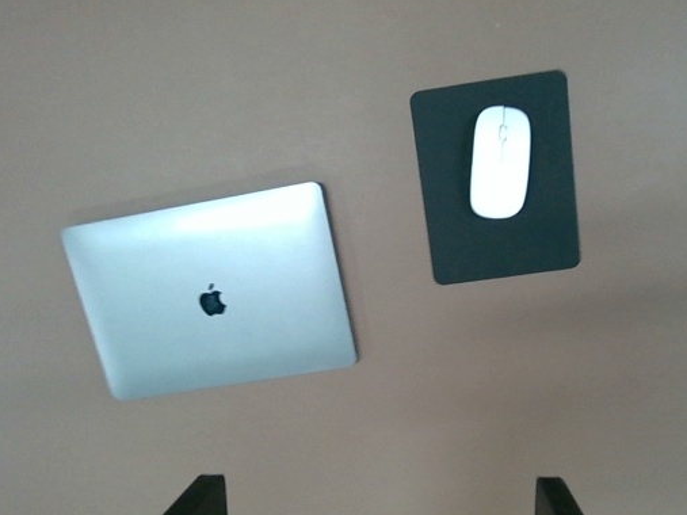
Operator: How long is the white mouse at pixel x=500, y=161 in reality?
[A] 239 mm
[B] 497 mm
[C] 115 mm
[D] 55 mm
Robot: [C] 115 mm
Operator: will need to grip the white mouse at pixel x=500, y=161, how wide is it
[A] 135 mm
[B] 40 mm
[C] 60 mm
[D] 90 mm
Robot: [C] 60 mm
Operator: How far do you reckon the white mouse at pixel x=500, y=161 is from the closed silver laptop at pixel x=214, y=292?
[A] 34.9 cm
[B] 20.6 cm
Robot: [A] 34.9 cm
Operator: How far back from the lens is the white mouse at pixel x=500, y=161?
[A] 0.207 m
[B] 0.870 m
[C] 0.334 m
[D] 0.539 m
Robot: [D] 0.539 m
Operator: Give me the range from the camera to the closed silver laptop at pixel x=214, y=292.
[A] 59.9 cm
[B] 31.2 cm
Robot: [A] 59.9 cm
